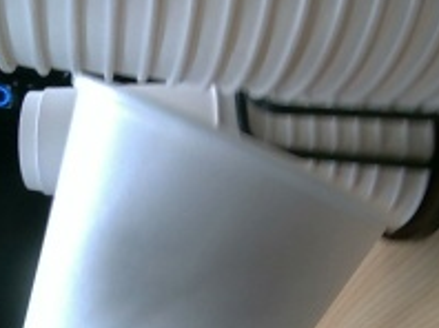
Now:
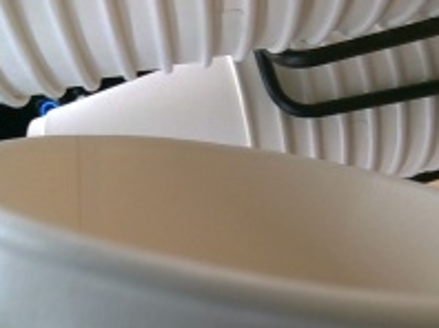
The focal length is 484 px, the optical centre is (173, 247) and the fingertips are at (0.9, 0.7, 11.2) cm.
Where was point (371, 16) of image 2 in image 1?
[332, 90]
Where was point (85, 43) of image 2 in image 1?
[123, 38]
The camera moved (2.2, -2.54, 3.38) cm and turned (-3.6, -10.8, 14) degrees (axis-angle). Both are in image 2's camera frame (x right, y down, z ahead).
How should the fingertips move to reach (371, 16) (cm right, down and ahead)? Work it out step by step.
In image 1: (332, 90)
Lens distortion: small
Without the rotation = (332, 90) rotated by (3.6, 10.8, -14) degrees = (393, -8)
Parallax in y = -8 - 16 = -24 px
Pixels from centre = -8 - 247 = -255 px
Depth = (focal length * move down - pixels from centre * move ahead) / parallax = (484 * (-2.54) - (-255) * 3.38) / (-24) = (-1229.36 - (-861.9)) / (-24) = -367.46 / (-24) = 15.3 cm
Right of the camera = (x - centre x) * depth / focal length = (371 - 173) * 15.3 / 484 = 6.3 cm
Down from the camera = (y - centre y) * depth / focal length = (16 - 247) * 15.3 / 484 = -7.3 cm
Offset = (right, down, depth) - fingertips = (6.3, -7.3, 15.3) - (0.9, 0.7, 11.2) = (5.4, -8.0, 4.1) cm
If I closed now, would that point be between the fingertips? no
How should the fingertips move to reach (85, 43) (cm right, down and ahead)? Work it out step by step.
In image 1: (123, 38)
Lens distortion: small
Without the rotation = (123, 38) rotated by (3.6, 10.8, -14) degrees = (160, 11)
Parallax in x = 160 - 85 = 75 px
Pixels from centre = 160 - 173 = -13 px
Depth = (focal length * move right - pixels from centre * move ahead) / parallax = (484 * 2.2 - (-13) * 3.38) / 75 = (1064.8 - (-43.94)) / 75 = 1108.74 / 75 = 14.8 cm
Right of the camera = (x - centre x) * depth / focal length = (85 - 173) * 14.8 / 484 = -2.7 cm
Down from the camera = (y - centre y) * depth / focal length = (43 - 247) * 14.8 / 484 = -6.2 cm
Offset = (right, down, depth) - fingertips = (-2.7, -6.2, 14.8) - (0.9, 0.7, 11.2) = (-3.6, -6.9, 3.6) cm
If I closed now, would that point be between the fingertips? no
